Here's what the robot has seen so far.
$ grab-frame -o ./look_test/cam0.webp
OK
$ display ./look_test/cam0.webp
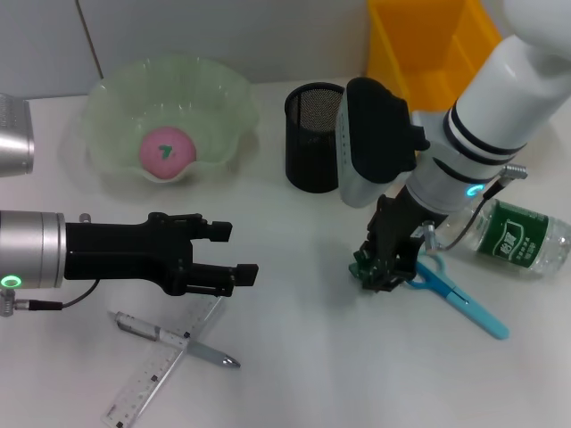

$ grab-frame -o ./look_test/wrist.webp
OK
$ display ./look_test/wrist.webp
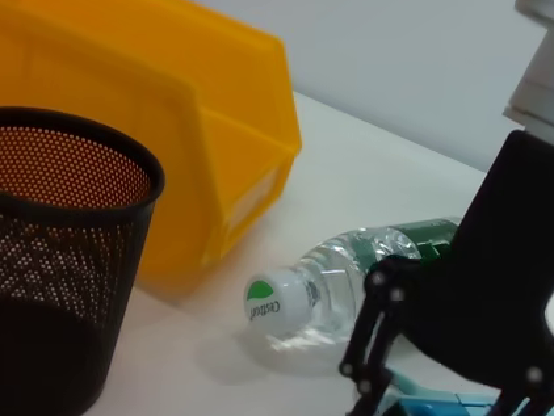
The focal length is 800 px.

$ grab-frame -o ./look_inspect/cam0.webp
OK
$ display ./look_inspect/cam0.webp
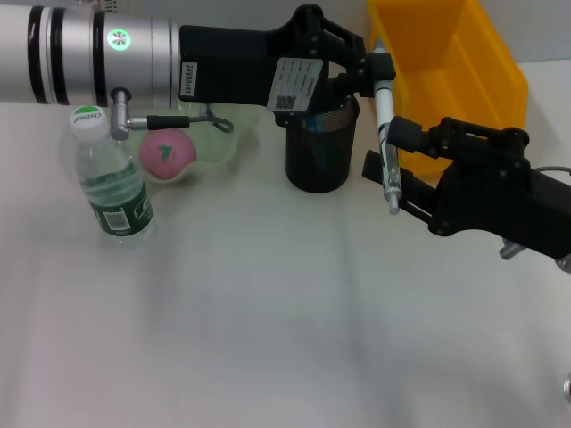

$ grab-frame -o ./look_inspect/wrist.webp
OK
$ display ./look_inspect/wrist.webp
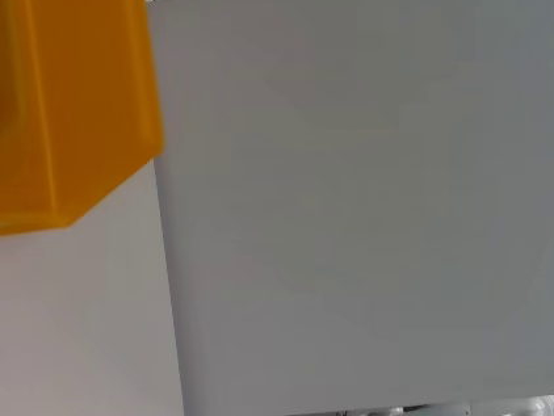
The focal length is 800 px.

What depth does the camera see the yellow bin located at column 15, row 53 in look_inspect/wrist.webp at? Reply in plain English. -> In camera coordinates, the yellow bin located at column 15, row 53 in look_inspect/wrist.webp has a depth of 29.2 cm.
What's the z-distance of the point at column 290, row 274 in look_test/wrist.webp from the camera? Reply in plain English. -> The estimated depth of the point at column 290, row 274 in look_test/wrist.webp from the camera is 39.8 cm.
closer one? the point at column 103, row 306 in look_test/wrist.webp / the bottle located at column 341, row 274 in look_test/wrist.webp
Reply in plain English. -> The nearer to the camera, of the point at column 103, row 306 in look_test/wrist.webp and the bottle located at column 341, row 274 in look_test/wrist.webp, is the point at column 103, row 306 in look_test/wrist.webp.
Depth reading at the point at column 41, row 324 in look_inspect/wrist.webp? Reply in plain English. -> The point at column 41, row 324 in look_inspect/wrist.webp is at a depth of 51.4 cm.
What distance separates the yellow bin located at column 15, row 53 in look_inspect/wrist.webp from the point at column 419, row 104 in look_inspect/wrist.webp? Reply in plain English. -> The vector from the yellow bin located at column 15, row 53 in look_inspect/wrist.webp to the point at column 419, row 104 in look_inspect/wrist.webp has a length of 46.0 cm.
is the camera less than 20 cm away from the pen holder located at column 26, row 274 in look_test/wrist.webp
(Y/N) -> N
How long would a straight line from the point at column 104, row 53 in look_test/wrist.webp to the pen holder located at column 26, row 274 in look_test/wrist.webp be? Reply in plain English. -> The distance of the point at column 104, row 53 in look_test/wrist.webp from the pen holder located at column 26, row 274 in look_test/wrist.webp is about 13.7 cm.
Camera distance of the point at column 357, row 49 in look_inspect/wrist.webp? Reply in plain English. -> The depth of the point at column 357, row 49 in look_inspect/wrist.webp is 70.8 cm.
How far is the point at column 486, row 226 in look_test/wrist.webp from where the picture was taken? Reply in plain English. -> The distance from the camera to the point at column 486, row 226 in look_test/wrist.webp is 27.1 cm.
